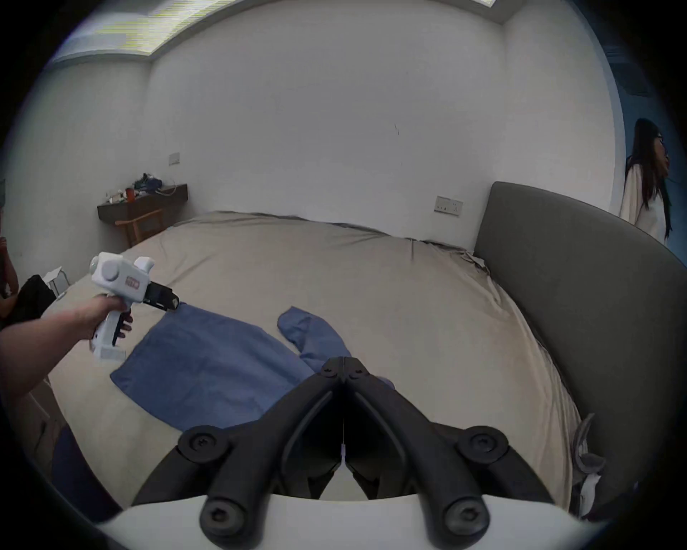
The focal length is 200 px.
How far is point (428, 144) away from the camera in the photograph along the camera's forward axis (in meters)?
0.950

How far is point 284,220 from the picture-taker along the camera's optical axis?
1.252 metres

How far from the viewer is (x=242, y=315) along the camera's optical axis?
0.485 meters

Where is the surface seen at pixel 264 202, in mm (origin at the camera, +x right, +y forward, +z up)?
(-544, 1284, 503)

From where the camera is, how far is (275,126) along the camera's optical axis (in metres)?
1.017

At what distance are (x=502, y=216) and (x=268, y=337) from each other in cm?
118.4

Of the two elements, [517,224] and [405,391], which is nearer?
[405,391]

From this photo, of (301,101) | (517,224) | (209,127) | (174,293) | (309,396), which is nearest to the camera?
(309,396)

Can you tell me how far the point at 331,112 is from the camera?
0.943 m

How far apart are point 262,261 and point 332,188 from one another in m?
0.688

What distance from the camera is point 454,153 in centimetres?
93.7

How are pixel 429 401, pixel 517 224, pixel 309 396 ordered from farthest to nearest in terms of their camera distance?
pixel 517 224
pixel 429 401
pixel 309 396

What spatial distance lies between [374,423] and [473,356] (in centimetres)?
52.6

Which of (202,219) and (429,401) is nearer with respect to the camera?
(429,401)

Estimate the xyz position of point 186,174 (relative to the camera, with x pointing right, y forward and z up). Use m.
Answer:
(-1.312, 1.238, 0.847)

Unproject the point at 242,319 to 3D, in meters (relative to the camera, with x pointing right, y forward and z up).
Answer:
(-0.258, 0.473, -0.112)

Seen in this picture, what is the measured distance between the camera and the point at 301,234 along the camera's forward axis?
1.046 meters

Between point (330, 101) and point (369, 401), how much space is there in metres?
1.359

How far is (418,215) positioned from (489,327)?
2.710 ft

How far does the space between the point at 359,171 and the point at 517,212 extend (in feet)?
2.919

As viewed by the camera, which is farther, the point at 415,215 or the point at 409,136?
the point at 415,215

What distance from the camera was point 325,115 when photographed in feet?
3.127

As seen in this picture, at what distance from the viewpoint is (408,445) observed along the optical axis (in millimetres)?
45
